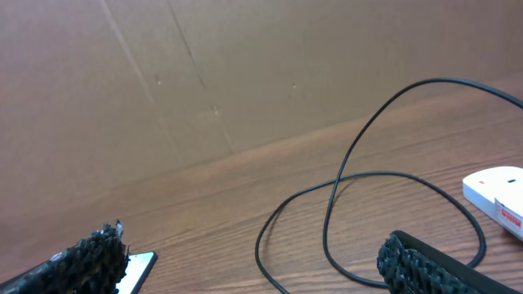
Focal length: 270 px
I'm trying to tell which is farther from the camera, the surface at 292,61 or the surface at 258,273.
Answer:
The surface at 292,61
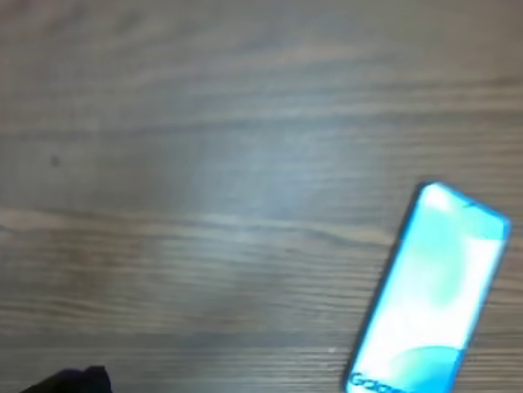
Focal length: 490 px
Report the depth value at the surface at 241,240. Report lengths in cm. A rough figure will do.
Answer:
About 31 centimeters
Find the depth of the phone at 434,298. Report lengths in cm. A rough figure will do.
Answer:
About 32 centimeters
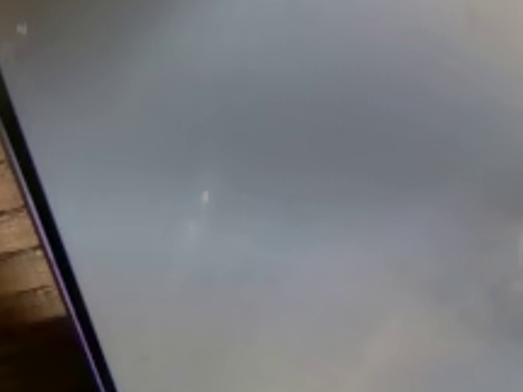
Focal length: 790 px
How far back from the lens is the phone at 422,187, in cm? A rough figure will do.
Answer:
About 8 centimeters
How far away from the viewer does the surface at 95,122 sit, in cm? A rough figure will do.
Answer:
About 8 centimeters
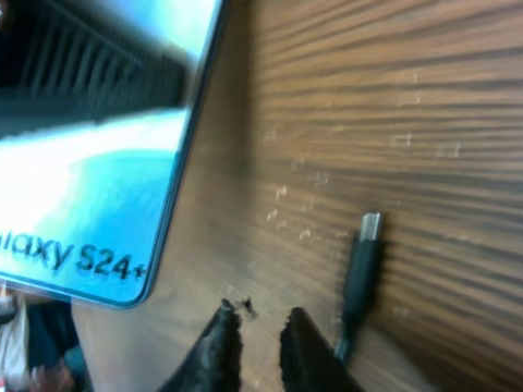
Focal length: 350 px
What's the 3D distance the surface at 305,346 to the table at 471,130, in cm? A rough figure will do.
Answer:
About 6 centimeters
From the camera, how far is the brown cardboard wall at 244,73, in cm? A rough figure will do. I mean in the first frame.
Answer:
About 59 centimeters
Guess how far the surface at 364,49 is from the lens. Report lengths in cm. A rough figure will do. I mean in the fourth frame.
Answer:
About 10 centimeters
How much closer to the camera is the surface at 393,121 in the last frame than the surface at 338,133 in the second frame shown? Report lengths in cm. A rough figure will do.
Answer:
24 centimeters
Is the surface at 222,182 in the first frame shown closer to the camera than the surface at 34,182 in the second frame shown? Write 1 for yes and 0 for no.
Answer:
0
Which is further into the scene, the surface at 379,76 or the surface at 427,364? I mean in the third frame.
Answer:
The surface at 427,364
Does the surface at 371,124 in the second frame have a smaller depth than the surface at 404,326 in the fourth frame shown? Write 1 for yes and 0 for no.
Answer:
0
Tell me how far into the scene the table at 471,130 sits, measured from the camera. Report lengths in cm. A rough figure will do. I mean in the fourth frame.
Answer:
About 8 centimeters
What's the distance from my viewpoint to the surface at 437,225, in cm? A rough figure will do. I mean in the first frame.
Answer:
About 29 centimeters
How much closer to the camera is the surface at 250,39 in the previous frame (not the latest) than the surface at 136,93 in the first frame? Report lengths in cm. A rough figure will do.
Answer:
56 centimeters
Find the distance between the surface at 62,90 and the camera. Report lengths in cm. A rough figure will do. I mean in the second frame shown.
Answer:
About 31 centimeters
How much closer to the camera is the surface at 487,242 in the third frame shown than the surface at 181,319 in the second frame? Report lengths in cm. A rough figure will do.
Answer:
23 centimeters
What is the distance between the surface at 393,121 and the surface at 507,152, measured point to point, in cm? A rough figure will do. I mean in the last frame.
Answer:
About 3 centimeters
